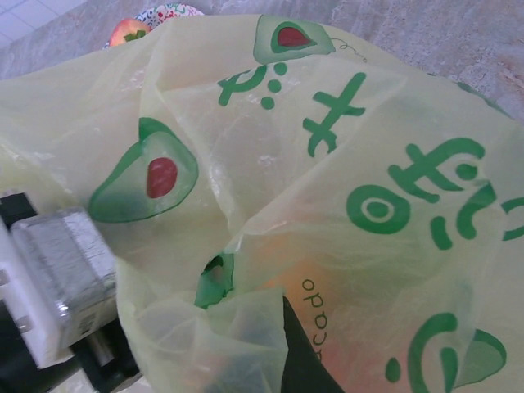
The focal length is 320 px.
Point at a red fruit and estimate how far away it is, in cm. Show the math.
Location: (129, 29)
Edge pixels: (111, 35), (145, 24)
Size in the image = √((145 − 111)² + (35 − 24)²) = 36 px
Physical size ≈ 3.9 cm
Depth = focal length × physical size ÷ size in the image = 320 × 3.9 ÷ 36 = 34.7 cm
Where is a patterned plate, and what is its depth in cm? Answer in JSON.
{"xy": [153, 16], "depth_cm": 40.7}
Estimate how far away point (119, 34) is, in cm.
35.2
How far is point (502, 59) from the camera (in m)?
0.228
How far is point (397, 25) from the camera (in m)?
0.269
